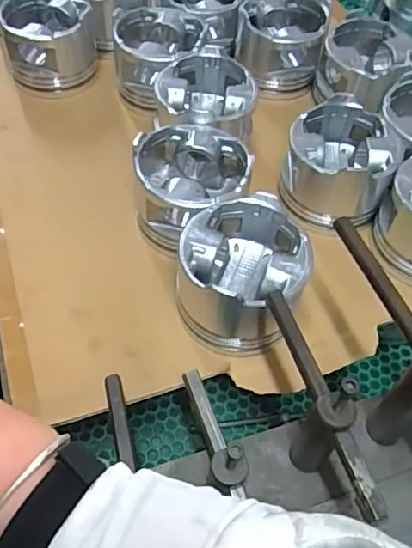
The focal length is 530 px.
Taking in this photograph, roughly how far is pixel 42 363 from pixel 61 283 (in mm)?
83

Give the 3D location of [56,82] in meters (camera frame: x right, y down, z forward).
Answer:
(-0.173, -0.222, 0.606)

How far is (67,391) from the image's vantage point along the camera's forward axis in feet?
1.333

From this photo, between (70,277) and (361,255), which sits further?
(70,277)

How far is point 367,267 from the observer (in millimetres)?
368

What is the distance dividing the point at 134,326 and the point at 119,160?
0.206 m

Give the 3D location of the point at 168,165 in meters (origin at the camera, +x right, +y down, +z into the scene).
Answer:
(-0.037, -0.106, 0.518)

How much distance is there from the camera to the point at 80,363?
425 mm

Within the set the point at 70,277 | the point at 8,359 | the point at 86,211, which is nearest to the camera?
the point at 8,359

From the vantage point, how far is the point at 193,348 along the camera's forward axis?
44.5 centimetres

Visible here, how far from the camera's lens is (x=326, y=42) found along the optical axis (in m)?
0.592

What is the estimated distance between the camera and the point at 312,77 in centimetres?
63.4

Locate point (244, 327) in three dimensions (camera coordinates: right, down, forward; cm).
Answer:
(3.0, 4.2, 42.4)

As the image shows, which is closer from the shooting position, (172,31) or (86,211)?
(86,211)

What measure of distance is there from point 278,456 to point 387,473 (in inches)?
2.85

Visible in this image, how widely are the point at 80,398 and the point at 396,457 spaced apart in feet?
0.757

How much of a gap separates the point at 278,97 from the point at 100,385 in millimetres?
422

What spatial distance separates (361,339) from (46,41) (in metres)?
0.445

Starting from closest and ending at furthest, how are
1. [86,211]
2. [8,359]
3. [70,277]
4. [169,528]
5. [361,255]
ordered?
[169,528] < [361,255] < [8,359] < [70,277] < [86,211]

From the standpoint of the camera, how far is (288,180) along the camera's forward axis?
53.4 centimetres

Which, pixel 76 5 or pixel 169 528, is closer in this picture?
pixel 169 528

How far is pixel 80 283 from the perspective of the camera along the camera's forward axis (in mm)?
478

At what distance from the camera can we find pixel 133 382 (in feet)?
1.372
